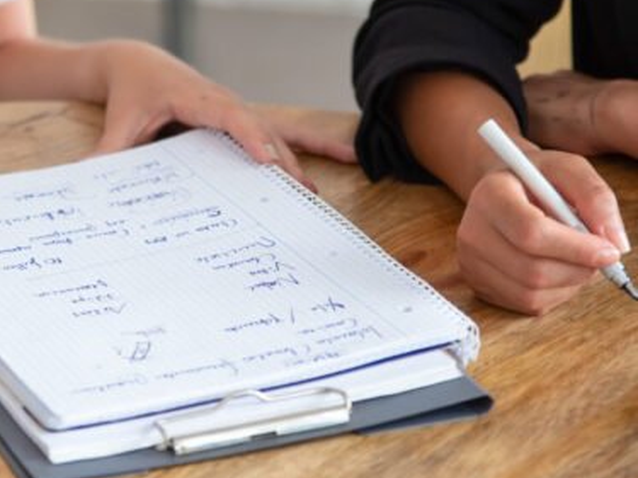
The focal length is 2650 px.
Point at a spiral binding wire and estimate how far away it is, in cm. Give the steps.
Location: (376, 250)
Edges: (213, 131), (478, 346)
Size in the image = √((478 - 213)² + (346 - 131)²) = 341 px
True size ≈ 17.4 cm
Distance from the camera = focal length · true size / size in the image = 2650 · 17.4 / 341 = 135.2 cm
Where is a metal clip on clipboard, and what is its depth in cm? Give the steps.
Location: (257, 426)
Edges: (162, 434), (349, 402)
Size in the image = √((349 - 162)² + (434 - 402)²) = 190 px
True size ≈ 9.2 cm
Distance from the camera = focal length · true size / size in the image = 2650 · 9.2 / 190 = 128.3 cm
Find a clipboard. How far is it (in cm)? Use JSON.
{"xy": [176, 426], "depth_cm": 126.8}
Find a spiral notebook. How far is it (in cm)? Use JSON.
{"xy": [167, 305], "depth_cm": 137.9}
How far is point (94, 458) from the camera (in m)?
1.262
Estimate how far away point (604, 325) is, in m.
1.395
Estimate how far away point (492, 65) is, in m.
1.646
